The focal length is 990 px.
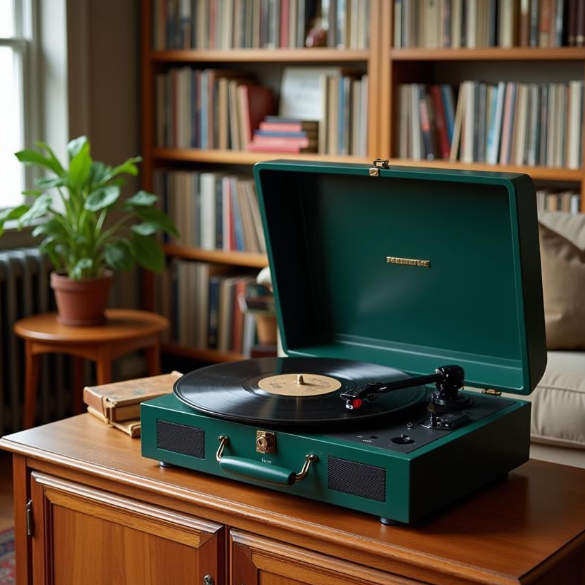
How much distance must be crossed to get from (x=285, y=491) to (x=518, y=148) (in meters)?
2.08

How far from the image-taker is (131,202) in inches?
131

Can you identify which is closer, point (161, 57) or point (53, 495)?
point (53, 495)

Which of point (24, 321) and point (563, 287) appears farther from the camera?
point (24, 321)

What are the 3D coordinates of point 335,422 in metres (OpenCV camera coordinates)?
(0.06, 0.18, 1.39)

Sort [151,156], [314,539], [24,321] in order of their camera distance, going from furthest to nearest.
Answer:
[151,156], [24,321], [314,539]

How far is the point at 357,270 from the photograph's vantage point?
5.69ft

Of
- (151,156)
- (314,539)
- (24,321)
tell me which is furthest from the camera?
(151,156)

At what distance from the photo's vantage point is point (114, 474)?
60.6 inches

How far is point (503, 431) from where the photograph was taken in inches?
57.8

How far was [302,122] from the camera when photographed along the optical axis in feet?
11.9

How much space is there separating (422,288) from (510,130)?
5.67ft

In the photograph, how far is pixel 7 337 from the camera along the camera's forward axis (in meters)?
3.46

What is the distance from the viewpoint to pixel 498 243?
1.53 meters

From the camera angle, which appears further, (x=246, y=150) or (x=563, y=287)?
(x=246, y=150)

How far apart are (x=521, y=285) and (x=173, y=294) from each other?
2.77m

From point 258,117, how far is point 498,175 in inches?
99.0

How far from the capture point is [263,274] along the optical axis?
10.6ft

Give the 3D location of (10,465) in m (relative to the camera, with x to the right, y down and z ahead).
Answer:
(-0.95, 0.58, 3.36)

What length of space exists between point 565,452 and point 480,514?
1.26 meters

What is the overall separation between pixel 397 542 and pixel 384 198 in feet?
1.99

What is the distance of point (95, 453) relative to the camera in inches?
64.0

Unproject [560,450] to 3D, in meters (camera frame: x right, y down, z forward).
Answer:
(0.70, 0.41, 2.56)
